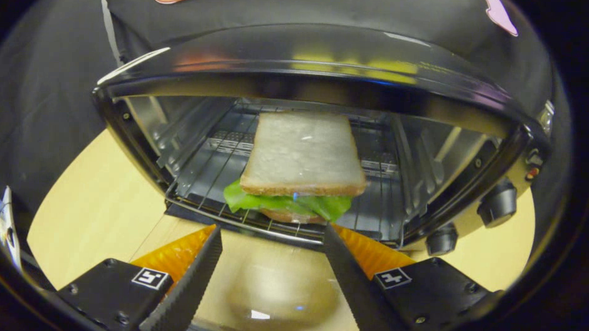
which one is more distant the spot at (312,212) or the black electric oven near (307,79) spot at (312,212)
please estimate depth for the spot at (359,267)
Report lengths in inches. 3.5
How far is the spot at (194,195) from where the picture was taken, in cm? 22.3
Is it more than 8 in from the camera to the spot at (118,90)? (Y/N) N.
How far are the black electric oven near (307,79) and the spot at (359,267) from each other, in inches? 4.3
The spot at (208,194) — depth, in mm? 226
